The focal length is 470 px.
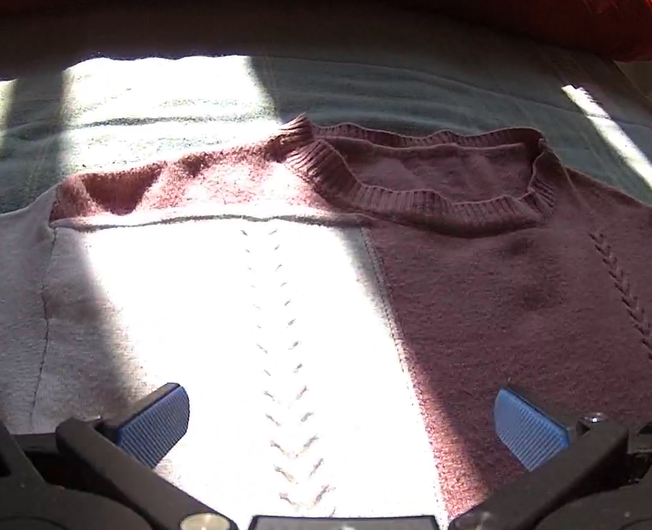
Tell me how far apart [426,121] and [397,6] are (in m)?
0.243

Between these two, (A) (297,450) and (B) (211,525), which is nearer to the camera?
(B) (211,525)

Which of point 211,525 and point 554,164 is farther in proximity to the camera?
point 554,164

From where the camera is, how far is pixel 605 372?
0.731ft

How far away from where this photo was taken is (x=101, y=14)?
37.6cm

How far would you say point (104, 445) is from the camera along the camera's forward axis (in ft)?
0.268

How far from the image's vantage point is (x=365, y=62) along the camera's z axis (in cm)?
39.0

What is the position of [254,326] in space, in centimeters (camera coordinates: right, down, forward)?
(-3.2, 2.7, 20.8)

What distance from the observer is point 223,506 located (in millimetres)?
156

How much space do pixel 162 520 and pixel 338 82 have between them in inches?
13.83

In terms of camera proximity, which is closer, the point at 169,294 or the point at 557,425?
the point at 557,425

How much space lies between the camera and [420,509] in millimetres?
167

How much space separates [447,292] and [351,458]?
10.2 cm

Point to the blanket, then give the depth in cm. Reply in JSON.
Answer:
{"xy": [159, 104], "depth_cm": 30.5}

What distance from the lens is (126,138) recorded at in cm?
27.8

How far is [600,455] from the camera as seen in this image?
2.88 inches

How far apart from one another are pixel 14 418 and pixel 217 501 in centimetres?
8.8

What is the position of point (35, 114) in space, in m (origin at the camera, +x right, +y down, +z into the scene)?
(-0.212, -0.110, 0.282)
